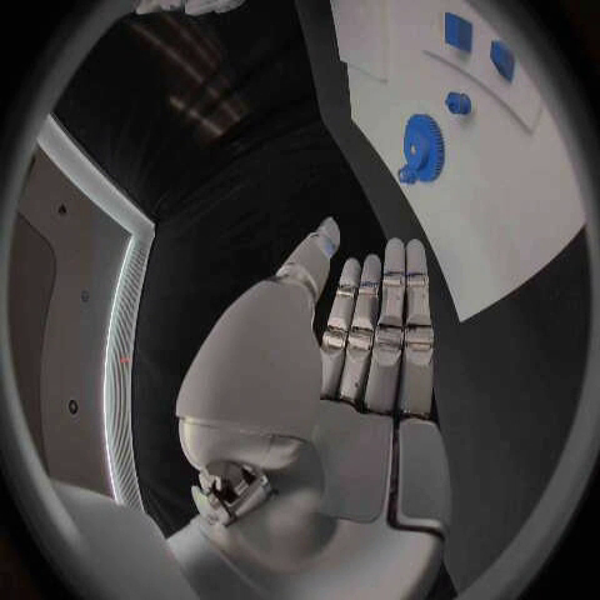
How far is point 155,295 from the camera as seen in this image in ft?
3.833

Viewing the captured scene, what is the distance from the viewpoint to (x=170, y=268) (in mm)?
1175

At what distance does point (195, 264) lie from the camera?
1.081 m

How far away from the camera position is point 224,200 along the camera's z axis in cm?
114.6

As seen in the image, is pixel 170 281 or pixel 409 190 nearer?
pixel 409 190

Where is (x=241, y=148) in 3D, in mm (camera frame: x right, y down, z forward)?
(-513, -1045, 1179)

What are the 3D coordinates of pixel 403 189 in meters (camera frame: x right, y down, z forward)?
(0.154, -0.135, 0.209)

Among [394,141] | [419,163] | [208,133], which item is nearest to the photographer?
[419,163]

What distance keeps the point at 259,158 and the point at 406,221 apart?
1295mm

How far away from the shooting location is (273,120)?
104.4 centimetres

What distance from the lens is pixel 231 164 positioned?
1230mm

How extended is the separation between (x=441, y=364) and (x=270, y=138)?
1.540 m

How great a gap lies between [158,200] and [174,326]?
3.751 feet

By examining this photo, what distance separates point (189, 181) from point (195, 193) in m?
0.113

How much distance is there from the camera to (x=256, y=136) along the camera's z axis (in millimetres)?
1133

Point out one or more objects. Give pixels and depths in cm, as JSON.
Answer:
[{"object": "gear", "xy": [419, 146], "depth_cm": 12.1}]

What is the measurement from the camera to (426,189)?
0.512ft

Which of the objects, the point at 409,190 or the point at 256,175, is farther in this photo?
the point at 256,175
